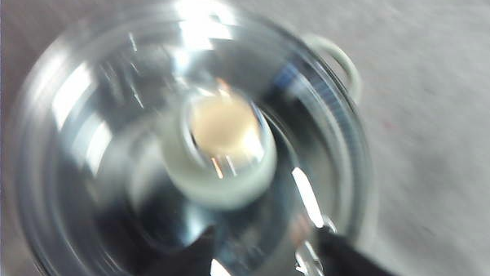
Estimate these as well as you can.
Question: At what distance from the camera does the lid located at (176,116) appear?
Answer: 0.219 m.

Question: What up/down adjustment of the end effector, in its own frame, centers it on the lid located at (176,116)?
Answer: Up: 0.019 m.

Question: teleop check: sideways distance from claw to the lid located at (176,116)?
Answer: Left: 0.054 m.

